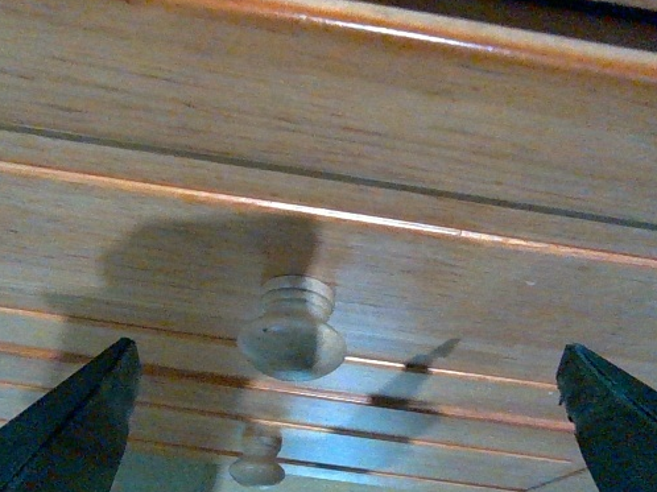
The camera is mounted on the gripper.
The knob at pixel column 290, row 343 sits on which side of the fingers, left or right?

The answer is left.

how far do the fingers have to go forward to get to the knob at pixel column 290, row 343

1.0 cm.

